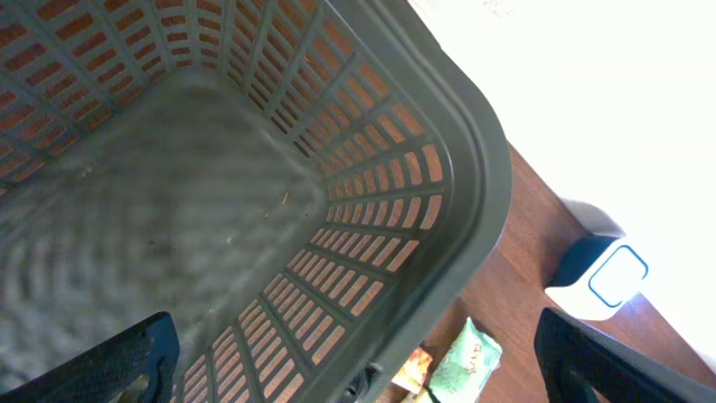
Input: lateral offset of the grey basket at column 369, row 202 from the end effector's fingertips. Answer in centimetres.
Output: 1.0 cm to the right
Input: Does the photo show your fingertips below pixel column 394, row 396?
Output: no
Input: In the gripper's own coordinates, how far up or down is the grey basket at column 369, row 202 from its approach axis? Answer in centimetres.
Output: 7.9 cm down
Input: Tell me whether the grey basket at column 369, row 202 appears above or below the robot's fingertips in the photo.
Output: above
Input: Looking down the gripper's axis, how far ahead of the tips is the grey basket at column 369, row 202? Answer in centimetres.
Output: about 23.9 cm
